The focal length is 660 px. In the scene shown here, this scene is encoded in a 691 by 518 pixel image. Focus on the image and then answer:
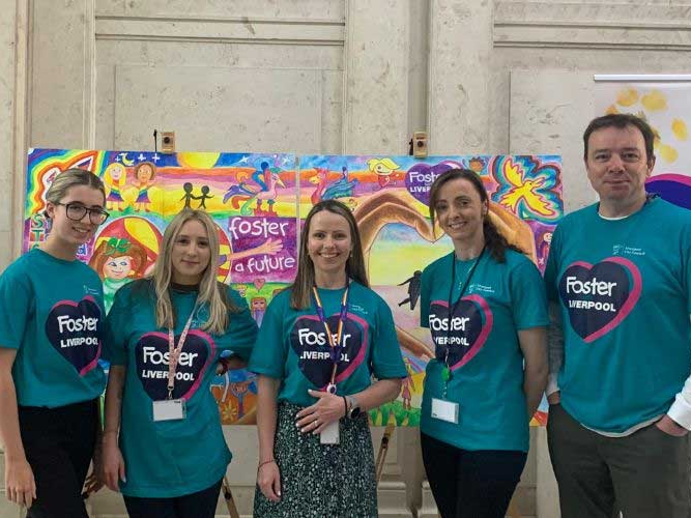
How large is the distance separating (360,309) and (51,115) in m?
2.31

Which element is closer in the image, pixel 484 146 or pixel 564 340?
pixel 564 340

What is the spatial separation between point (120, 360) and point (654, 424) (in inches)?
61.5

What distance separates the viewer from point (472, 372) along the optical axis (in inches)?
77.6

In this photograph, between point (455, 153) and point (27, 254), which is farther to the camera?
point (455, 153)

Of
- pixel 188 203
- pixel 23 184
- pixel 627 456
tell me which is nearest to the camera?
pixel 627 456

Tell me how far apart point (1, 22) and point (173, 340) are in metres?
2.28

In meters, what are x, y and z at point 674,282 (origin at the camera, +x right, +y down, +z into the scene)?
(0.90, 0.06, 1.78)

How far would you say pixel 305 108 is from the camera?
3.56 m

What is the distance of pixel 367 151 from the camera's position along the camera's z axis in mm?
3496

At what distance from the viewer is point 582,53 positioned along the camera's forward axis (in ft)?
11.9

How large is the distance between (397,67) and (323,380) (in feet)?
6.92

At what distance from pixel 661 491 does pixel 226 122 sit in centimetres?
269

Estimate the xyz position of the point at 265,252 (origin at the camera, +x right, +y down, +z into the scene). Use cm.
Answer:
(-35, -3, 284)

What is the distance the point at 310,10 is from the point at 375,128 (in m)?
0.74

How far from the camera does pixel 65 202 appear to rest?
199cm

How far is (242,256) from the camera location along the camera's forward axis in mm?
2833

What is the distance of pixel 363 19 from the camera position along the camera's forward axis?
3.51 metres

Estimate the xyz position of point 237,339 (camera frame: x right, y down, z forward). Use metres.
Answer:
(-0.34, 0.26, 2.09)

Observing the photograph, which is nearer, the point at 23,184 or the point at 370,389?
the point at 370,389

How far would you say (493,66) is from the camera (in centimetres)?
360

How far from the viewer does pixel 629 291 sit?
71.4 inches

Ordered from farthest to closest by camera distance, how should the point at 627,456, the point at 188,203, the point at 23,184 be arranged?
the point at 23,184
the point at 188,203
the point at 627,456
